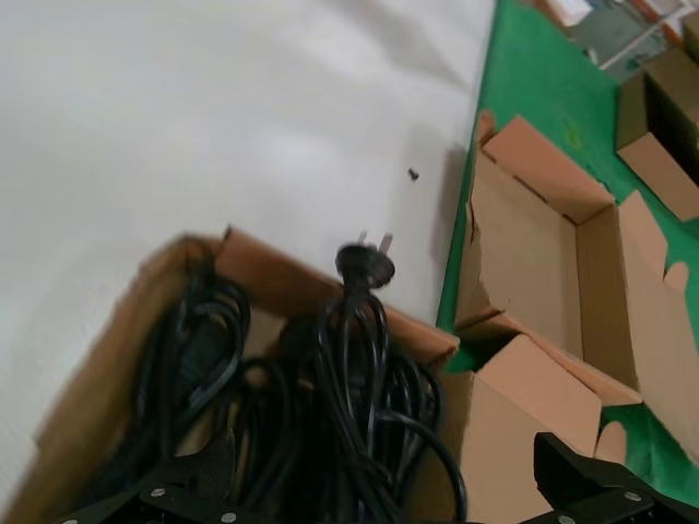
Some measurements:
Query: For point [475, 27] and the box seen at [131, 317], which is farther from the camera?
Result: point [475, 27]
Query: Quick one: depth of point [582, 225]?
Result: 53.1 cm
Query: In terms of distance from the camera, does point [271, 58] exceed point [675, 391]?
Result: nope
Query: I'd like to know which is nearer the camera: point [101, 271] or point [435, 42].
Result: point [101, 271]
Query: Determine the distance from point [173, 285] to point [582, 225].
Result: 48.8 cm
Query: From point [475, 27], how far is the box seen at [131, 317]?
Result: 65.0 cm
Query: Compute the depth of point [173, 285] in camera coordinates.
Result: 24.5 cm
